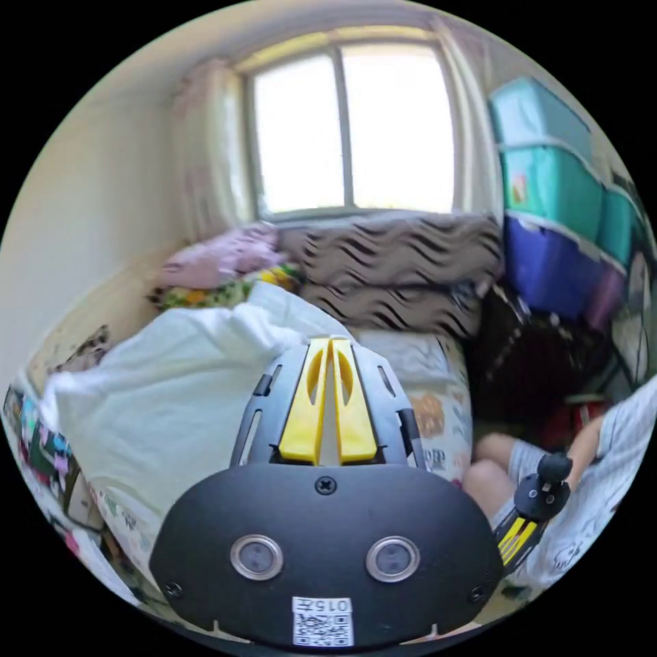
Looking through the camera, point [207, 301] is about 0.77m away.
